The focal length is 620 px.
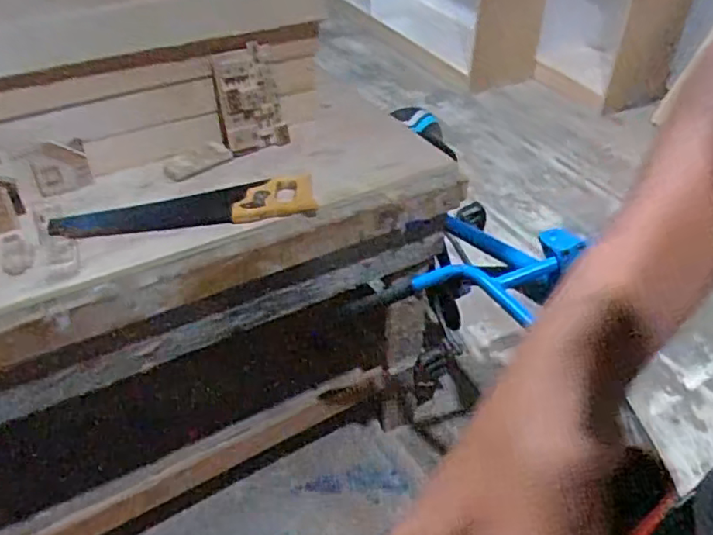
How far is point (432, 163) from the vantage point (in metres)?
1.159

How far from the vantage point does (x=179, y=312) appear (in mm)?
960

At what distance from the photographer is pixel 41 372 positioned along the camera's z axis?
91.6 centimetres

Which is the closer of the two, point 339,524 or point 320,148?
point 320,148

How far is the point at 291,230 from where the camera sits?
97.8 centimetres

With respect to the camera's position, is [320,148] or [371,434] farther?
[371,434]

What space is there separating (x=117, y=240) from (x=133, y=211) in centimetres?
5.7

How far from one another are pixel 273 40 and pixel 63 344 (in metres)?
0.625

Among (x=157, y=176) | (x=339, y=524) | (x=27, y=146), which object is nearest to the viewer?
(x=27, y=146)

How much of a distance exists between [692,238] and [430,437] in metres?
1.384

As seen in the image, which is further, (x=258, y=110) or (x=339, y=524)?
(x=339, y=524)

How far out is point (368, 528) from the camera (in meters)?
1.367

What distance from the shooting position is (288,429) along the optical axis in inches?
53.78

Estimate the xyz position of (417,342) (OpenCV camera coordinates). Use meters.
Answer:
(0.140, 0.172, 1.424)

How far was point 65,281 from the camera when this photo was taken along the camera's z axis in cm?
86.7

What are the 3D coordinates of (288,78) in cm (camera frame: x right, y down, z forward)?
(-12.9, -35.8, 117.7)

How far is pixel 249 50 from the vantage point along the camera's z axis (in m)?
1.092

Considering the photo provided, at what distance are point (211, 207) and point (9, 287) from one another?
31.9cm

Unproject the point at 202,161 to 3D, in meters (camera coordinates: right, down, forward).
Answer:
(-0.272, -0.187, 1.096)

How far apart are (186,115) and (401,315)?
618 mm

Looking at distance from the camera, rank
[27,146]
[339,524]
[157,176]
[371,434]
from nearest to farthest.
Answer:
[27,146]
[157,176]
[339,524]
[371,434]

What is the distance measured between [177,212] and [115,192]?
0.184m

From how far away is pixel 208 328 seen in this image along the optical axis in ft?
3.398
